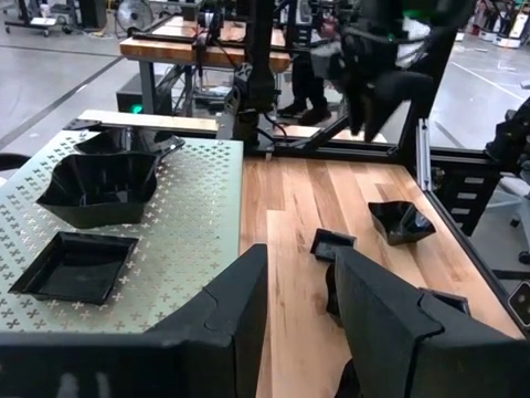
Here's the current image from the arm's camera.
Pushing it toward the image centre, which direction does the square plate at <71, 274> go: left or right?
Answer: right
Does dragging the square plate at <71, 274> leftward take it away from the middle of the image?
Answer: yes
